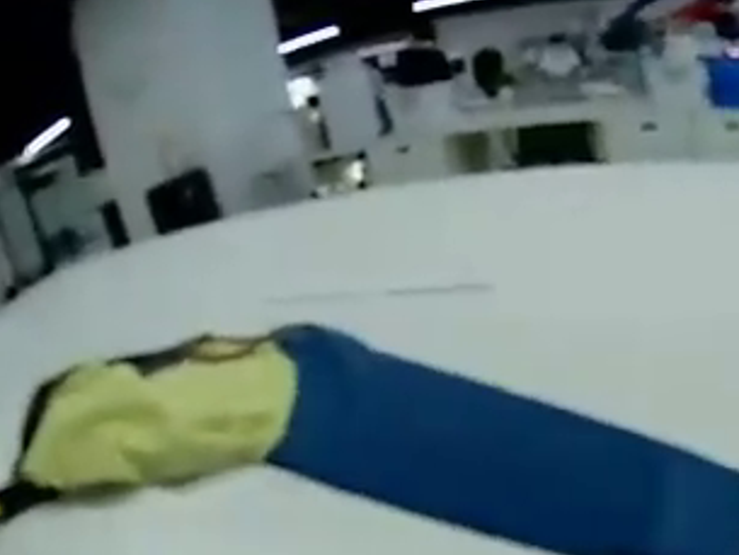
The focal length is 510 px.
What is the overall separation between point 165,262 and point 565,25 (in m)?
6.143

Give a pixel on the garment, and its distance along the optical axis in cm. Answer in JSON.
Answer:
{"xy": [161, 408], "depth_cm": 41.0}

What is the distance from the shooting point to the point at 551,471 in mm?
261

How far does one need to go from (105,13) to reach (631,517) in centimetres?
377.9

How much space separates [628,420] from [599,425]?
0.066 ft

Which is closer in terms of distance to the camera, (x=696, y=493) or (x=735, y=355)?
(x=696, y=493)

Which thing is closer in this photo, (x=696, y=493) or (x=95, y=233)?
(x=696, y=493)

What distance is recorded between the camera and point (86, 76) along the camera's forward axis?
9.849ft

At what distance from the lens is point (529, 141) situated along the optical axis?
10.291 feet

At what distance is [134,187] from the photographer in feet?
10.319

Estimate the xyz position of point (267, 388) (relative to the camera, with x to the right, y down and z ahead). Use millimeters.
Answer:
(-88, 93, 422)

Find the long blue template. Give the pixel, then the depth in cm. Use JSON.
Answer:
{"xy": [526, 454], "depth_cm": 28.0}

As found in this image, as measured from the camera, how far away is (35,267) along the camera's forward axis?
5.224 m

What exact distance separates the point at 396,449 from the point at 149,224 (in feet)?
10.793

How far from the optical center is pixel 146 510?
325 mm

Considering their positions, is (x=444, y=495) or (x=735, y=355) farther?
(x=735, y=355)

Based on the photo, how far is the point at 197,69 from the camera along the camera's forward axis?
277.8 cm

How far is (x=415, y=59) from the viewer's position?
4.050 m

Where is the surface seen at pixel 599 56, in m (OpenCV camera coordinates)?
(2.693, -2.841, 5.405)
